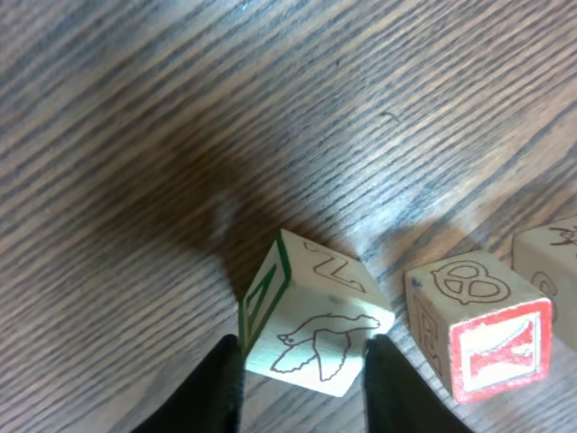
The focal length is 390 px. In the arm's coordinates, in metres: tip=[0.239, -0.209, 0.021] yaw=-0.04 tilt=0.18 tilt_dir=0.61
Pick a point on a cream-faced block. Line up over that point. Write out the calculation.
Cream-faced block: pixel (315, 308)
Where the gripper would land: (295, 354)
Error right in the picture: about 0.005 m
Error up in the picture: about 0.012 m
Picture right, in the arm's axes = (cos(yaw), sin(yaw)) = (cos(-0.04), sin(-0.04)) = (0.999, -0.040)
Picture up, in the arm's axes = (-sin(yaw), cos(yaw)) = (0.040, 0.999)
Move = error right * picture right + error up * picture up = 0.005 * (0.999, -0.040) + 0.012 * (0.040, 0.999) = (0.005, 0.012) m
New position = tip + move = (0.239, -0.209) + (0.005, 0.012) = (0.244, -0.197) m
Length of the move = sqrt(0.005^2 + 0.012^2) = 0.013 m
Already lined up (within 0.02 m)? 0.013 < 0.02, so yes
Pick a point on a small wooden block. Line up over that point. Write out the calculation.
Small wooden block: pixel (479, 310)
Where the gripper would land: (295, 354)
Error right in the picture: about 0.050 m
Error up in the picture: about 0.006 m
Picture right, in the arm's axes = (cos(yaw), sin(yaw)) = (cos(-0.04), sin(-0.04)) = (0.999, -0.040)
Picture up, in the arm's axes = (-sin(yaw), cos(yaw)) = (0.040, 0.999)
Move = error right * picture right + error up * picture up = 0.050 * (0.999, -0.040) + 0.006 * (0.040, 0.999) = (0.050, 0.004) m
New position = tip + move = (0.239, -0.209) + (0.050, 0.004) = (0.289, -0.205) m
Length of the move = sqrt(0.050^2 + 0.004^2) = 0.050 m
Already lined up (within 0.02 m)? 0.050 >= 0.02, so no
